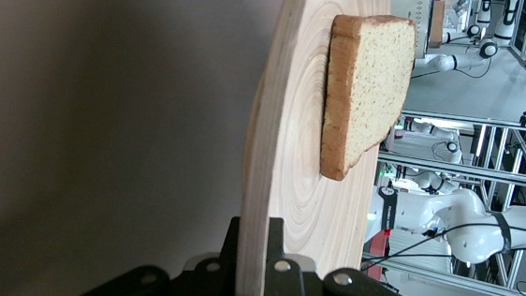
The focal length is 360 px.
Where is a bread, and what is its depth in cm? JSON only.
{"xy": [371, 88], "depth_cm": 24.5}
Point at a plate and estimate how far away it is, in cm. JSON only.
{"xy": [304, 107], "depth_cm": 20.5}
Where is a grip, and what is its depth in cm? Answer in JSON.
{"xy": [286, 285], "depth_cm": 10.6}
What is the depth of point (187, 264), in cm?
12.1
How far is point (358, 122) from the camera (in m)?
0.241
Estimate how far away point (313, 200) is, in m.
0.238
